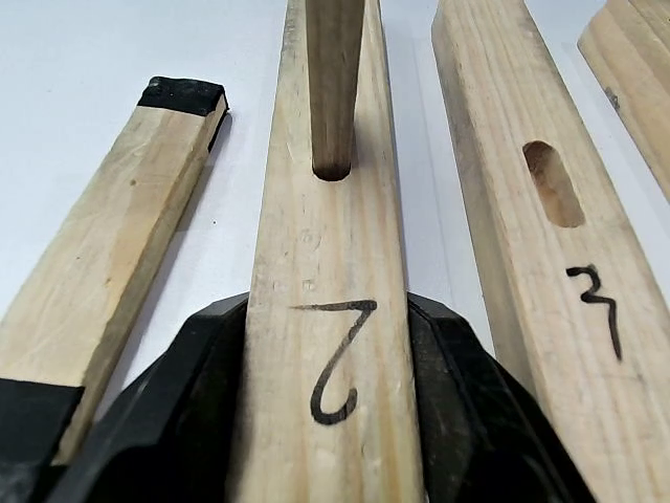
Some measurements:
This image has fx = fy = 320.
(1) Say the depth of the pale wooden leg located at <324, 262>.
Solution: 8.7 centimeters.
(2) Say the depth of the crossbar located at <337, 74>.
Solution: 7.1 centimeters.
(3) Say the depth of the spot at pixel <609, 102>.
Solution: 15.0 centimeters.
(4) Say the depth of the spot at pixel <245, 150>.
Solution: 12.3 centimeters.
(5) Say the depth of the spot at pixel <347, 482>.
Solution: 6.6 centimeters.
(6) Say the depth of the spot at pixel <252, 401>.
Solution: 7.2 centimeters.
